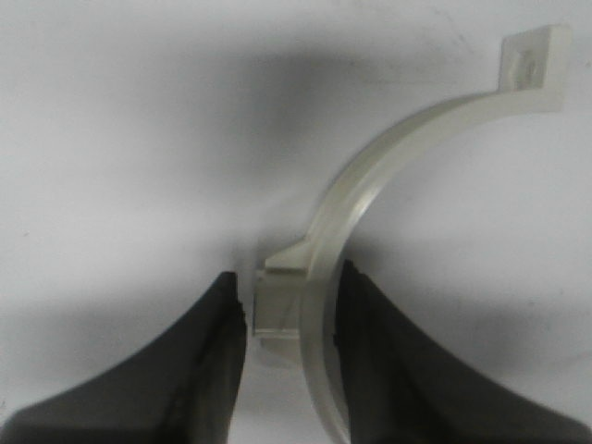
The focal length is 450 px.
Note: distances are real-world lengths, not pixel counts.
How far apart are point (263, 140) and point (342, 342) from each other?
5.9 cm

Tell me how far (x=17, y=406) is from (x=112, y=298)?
42 millimetres

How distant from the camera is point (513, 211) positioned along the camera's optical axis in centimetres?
13.6

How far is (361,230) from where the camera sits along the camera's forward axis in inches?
5.20

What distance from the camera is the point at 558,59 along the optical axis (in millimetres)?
115

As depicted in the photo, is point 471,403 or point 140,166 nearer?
point 471,403

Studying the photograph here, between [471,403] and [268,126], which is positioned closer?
[471,403]

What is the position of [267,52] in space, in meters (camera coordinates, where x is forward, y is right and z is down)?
(0.122, -0.008, -0.040)

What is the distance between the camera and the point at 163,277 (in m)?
0.129

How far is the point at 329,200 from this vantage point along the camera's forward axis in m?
0.126

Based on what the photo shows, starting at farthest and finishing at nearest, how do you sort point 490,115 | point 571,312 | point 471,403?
point 571,312 > point 490,115 > point 471,403

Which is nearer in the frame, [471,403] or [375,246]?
[471,403]

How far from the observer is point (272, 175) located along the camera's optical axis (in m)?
0.127

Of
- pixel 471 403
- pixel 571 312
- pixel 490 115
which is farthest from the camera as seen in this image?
pixel 571 312

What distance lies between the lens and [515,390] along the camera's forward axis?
14.6cm

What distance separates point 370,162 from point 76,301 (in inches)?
3.53

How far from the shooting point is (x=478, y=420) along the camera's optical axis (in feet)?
0.203

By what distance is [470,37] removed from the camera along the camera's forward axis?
126 mm

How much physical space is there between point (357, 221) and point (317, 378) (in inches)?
1.78

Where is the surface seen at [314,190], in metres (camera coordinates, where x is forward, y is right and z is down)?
(0.129, 0.005, -0.003)

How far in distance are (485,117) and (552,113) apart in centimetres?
2.7

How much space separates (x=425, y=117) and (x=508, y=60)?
3.0 cm

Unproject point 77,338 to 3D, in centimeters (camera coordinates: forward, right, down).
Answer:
(12.9, -6.2, 3.9)
